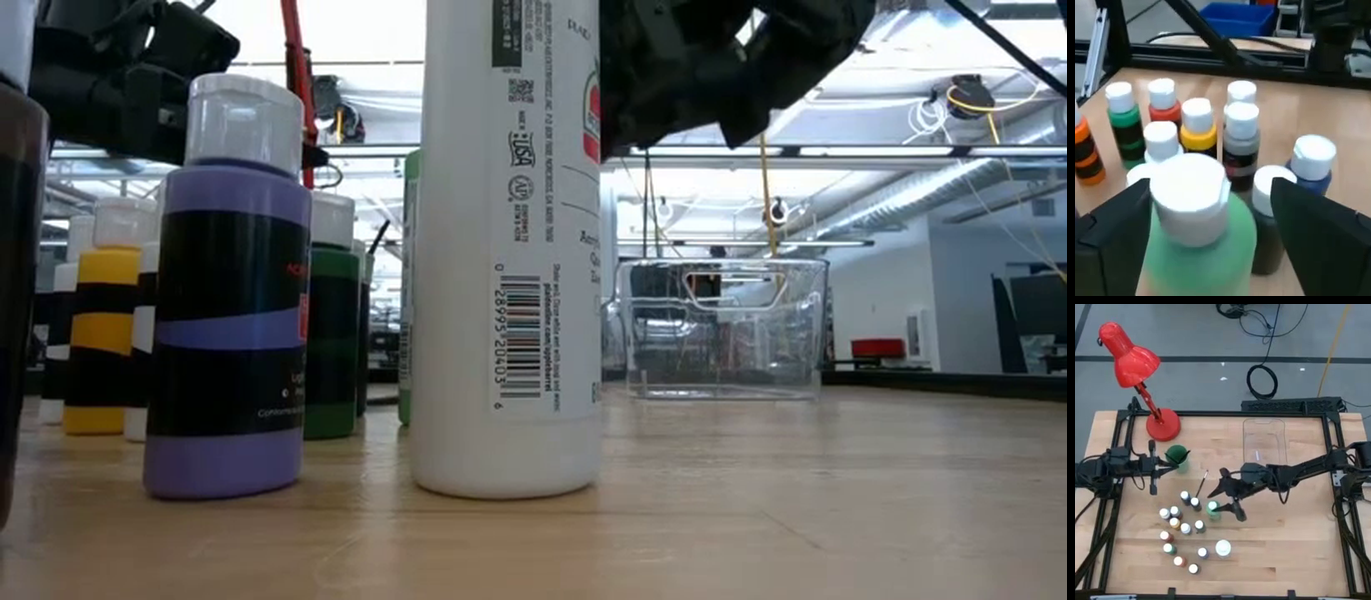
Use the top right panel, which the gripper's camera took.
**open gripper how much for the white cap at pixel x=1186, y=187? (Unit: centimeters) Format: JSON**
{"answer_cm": 2.5}

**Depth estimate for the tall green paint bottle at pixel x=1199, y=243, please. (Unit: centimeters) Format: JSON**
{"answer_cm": 9.7}

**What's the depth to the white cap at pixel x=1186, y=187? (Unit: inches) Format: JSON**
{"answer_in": 3.7}

